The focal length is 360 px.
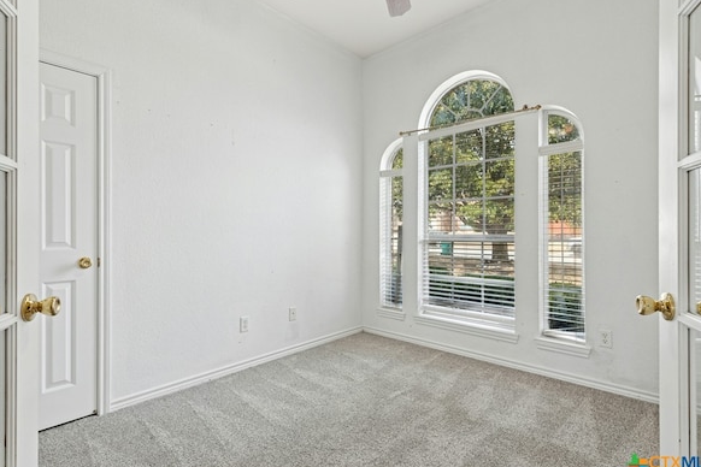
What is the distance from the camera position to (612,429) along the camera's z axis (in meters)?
2.03

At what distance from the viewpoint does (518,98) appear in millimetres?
2892

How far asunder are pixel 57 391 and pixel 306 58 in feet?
10.3

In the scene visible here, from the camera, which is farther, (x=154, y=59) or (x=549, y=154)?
(x=549, y=154)

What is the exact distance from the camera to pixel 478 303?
322 centimetres

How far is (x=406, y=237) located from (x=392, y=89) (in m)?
1.54

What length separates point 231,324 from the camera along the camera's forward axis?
9.21ft

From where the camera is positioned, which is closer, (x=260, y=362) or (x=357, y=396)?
(x=357, y=396)

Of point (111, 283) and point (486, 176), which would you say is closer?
point (111, 283)

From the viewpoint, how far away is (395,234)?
3.84m

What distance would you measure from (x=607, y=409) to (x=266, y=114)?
3198 mm

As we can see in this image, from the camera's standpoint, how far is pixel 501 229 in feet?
10.1

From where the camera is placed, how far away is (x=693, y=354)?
2.66 feet

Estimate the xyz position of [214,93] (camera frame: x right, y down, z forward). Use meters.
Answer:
(-1.02, -1.06, 2.69)

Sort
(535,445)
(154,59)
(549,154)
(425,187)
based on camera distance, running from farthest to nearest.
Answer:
(425,187) > (549,154) > (154,59) > (535,445)

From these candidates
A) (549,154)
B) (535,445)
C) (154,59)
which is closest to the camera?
(535,445)

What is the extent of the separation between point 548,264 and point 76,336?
10.6 feet

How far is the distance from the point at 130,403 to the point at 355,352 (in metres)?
1.77

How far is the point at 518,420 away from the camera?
2.12 meters

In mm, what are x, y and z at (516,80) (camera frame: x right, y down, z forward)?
(1326, -1231, 2903)

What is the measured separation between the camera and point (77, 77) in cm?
206

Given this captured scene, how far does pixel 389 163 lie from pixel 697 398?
3281 millimetres

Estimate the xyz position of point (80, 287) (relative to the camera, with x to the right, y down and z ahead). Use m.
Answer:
(-1.58, 0.31, 2.09)
